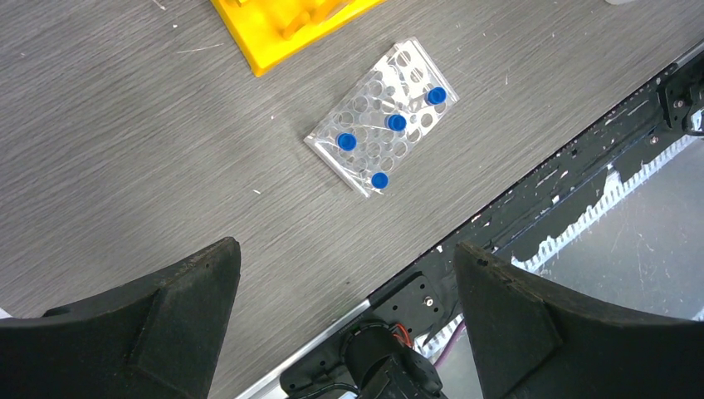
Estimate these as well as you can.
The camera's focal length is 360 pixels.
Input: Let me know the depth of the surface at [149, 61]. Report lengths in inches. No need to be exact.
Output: approx. 11 in
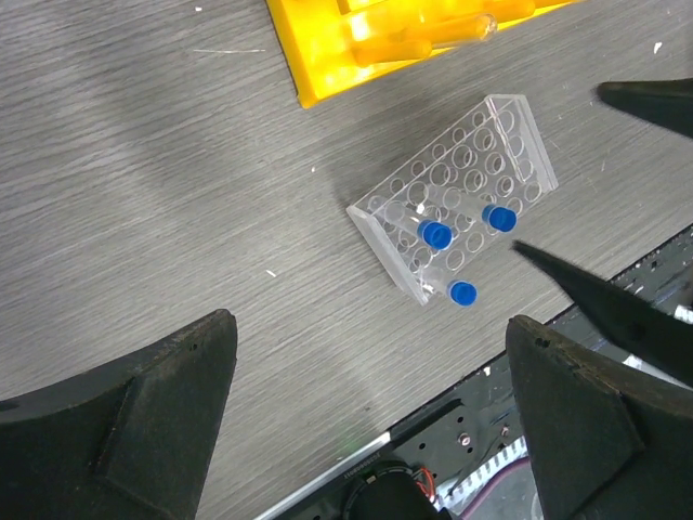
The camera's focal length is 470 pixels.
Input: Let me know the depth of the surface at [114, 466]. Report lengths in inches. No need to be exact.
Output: approx. 3 in
